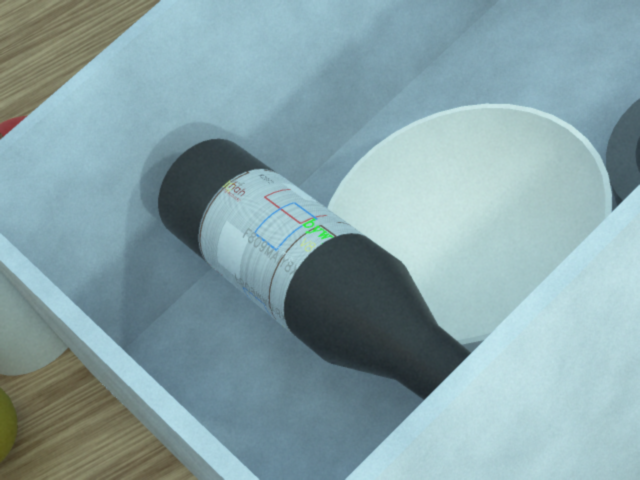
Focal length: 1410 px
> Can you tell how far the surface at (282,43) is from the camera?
794 mm
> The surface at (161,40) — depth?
738 mm
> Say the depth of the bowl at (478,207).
790 mm
